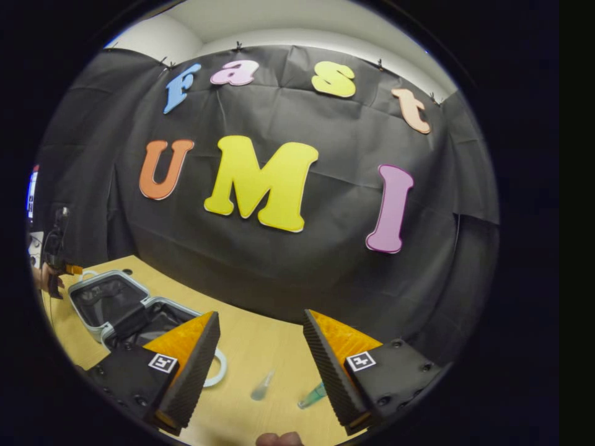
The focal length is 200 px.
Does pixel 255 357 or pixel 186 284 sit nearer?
pixel 255 357

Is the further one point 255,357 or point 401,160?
point 401,160

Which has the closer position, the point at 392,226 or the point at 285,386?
the point at 285,386

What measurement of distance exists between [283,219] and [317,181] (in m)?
0.179

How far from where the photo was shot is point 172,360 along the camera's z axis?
53 millimetres

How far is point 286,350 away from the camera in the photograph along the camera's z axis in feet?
1.681

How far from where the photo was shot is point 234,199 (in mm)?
673

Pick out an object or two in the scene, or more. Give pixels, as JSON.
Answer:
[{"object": "small clear bottle", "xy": [261, 385]}, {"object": "suitcase", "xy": [113, 303]}, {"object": "green-tinted tube", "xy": [312, 396]}, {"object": "white ring", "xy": [217, 370]}]

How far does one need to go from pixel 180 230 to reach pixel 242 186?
0.315 m

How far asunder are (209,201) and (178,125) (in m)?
0.394

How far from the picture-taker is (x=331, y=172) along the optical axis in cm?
65.1

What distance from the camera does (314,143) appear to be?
644mm

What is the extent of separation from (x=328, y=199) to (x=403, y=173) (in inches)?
11.77

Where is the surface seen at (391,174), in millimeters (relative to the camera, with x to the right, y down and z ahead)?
(327, -192, 632)

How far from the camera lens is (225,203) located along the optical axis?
674mm

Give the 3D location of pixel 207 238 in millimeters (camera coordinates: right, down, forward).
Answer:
(-323, 61, 689)

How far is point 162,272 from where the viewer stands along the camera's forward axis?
70.7 centimetres

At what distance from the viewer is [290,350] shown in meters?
0.513
